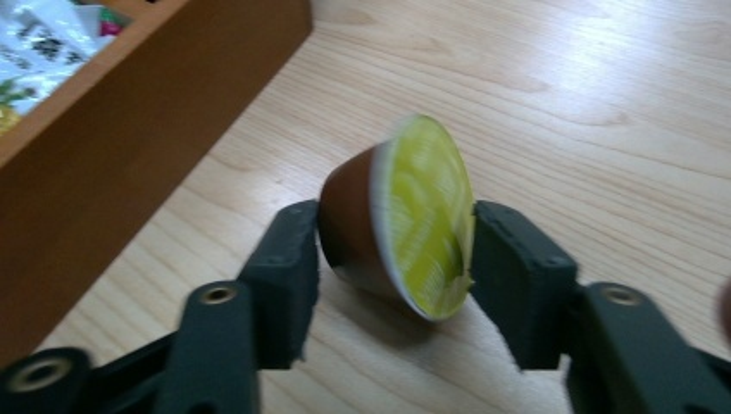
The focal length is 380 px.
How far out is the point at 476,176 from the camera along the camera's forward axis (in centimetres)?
14.1

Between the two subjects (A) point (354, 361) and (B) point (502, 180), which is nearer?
(A) point (354, 361)

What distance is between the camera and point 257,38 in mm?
143

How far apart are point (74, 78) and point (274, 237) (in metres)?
0.071

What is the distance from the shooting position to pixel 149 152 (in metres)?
0.121

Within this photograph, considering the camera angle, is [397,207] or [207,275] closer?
[397,207]

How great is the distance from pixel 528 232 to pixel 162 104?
4.40 inches

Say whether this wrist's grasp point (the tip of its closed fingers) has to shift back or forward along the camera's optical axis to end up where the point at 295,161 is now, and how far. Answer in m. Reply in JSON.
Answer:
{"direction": "forward", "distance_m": 0.032}

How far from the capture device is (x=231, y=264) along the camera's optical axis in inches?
5.02

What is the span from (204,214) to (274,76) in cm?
6.8

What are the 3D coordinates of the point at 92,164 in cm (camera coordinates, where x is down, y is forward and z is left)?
(-1.2, 10.5, 7.7)

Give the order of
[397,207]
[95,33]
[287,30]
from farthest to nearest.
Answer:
[287,30] → [95,33] → [397,207]

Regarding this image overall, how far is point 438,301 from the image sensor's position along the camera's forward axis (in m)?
0.085

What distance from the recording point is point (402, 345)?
11.7cm

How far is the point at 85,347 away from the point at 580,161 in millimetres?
183

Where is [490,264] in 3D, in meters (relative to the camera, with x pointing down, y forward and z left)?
(0.013, 0.081, -0.027)

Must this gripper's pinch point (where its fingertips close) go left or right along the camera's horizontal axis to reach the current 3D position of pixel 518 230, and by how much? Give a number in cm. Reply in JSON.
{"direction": "right", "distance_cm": 2.2}

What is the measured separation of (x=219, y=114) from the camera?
14.3cm

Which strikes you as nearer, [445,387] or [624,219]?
[445,387]

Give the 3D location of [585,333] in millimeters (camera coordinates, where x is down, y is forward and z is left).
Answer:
(21, 61, -36)

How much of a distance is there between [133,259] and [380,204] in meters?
0.101

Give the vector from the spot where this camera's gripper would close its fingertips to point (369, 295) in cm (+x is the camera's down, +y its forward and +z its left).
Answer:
(2.3, 1.1, 0.7)

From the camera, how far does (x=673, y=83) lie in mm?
160

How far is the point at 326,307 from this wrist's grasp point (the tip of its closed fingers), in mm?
35

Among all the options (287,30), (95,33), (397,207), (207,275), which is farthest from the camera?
(287,30)

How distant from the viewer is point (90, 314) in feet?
0.396

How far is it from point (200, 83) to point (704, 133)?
19.3 cm
